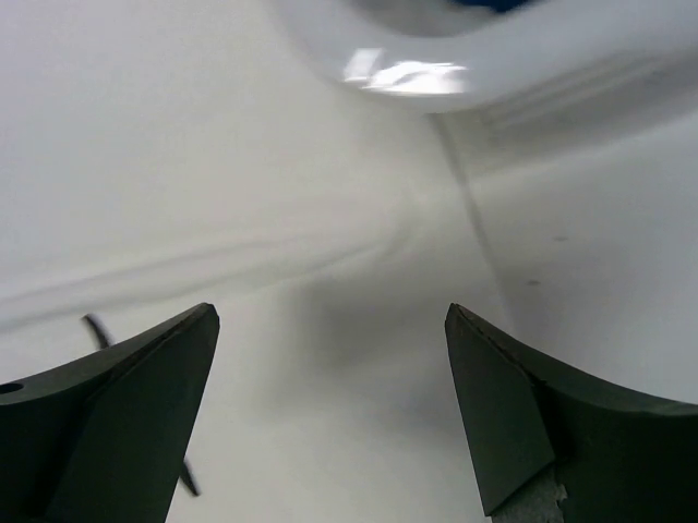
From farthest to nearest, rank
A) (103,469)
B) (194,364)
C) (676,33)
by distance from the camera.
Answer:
1. (676,33)
2. (194,364)
3. (103,469)

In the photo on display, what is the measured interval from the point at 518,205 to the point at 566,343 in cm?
6.6

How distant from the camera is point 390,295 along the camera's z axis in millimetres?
200

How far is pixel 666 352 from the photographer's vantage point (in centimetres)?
18.3

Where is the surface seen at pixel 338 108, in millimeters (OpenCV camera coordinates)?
(-5, -70, 187)

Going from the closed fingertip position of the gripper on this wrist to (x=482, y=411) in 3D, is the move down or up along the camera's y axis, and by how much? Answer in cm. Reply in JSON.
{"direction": "down", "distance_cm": 2.1}

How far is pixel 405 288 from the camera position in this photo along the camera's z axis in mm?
198

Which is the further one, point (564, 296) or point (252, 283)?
point (252, 283)

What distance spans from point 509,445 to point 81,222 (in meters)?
0.225

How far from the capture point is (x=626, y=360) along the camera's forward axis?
0.187 m

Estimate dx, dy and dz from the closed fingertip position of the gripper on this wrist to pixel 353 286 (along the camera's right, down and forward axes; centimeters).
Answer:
(0.8, -0.8, 5.3)

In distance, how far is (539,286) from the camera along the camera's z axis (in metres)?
0.187

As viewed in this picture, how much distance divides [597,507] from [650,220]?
0.150 meters

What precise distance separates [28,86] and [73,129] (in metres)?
0.030

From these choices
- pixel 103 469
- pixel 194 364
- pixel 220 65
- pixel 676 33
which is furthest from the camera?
pixel 220 65

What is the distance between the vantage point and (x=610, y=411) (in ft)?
0.201

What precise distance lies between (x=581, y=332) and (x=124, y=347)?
179 mm

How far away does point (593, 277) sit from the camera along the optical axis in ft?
0.598

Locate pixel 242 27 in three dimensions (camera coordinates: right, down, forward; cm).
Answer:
(-4.7, -10.6, 18.7)

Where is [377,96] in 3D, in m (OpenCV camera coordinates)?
(0.012, -0.074, 0.183)

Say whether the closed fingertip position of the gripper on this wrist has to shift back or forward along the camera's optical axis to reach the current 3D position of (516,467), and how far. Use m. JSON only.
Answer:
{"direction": "back", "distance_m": 0.060}

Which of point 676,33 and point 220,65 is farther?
point 220,65

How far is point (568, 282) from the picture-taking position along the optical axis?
185 mm

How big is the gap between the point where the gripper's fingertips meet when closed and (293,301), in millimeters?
63

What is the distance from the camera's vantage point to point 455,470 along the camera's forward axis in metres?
0.212

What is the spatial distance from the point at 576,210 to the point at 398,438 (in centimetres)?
13.5

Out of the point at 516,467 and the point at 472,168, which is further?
the point at 472,168
